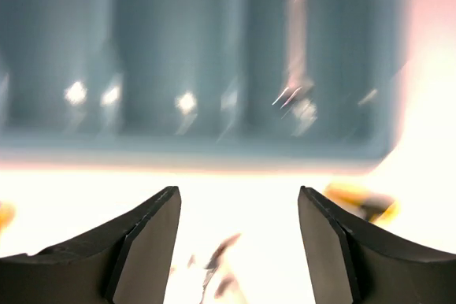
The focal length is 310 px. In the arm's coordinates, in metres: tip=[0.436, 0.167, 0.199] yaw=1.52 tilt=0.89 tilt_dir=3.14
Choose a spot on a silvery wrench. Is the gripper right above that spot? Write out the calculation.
Silvery wrench: at (295, 49)
Spot straight below the gripper: (249, 174)
Offset right in the picture ≈ 0.049 m
Offset up in the picture ≈ 0.134 m
Picture right, in the arm's axes = (cos(yaw), sin(yaw)) = (cos(1.52), sin(1.52)) = (0.051, 0.999)
Picture up, in the arm's axes = (-sin(yaw), cos(yaw)) = (-0.999, 0.051)
Move = offset right × picture right + offset up × picture up = 0.049 × (0.051, 0.999) + 0.134 × (-0.999, 0.051) = (-0.131, 0.056) m
Target = tip + move = (0.436, 0.167) + (-0.131, 0.056) = (0.305, 0.223) m
Distance to move = √((-0.131)² + 0.056²) = 0.142 m
Lined up (within 0.02 m)? 0.142 ≥ 0.02, so no
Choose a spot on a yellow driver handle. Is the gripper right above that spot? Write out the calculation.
Yellow driver handle: at (358, 200)
Spot straight below the gripper: (249, 174)
Offset right in the picture ≈ 0.117 m
Offset up in the picture ≈ -0.028 m
Picture right, in the arm's axes = (cos(yaw), sin(yaw)) = (cos(1.52), sin(1.52)) = (0.051, 0.999)
Picture up, in the arm's axes = (-sin(yaw), cos(yaw)) = (-0.999, 0.051)
Move = offset right × picture right + offset up × picture up = 0.117 × (0.051, 0.999) + (-0.028) × (-0.999, 0.051) = (0.034, 0.115) m
Target = tip + move = (0.436, 0.167) + (0.034, 0.115) = (0.470, 0.282) m
Distance to move = √(0.034² + 0.115²) = 0.120 m
Lined up (within 0.02 m)? 0.120 ≥ 0.02, so no
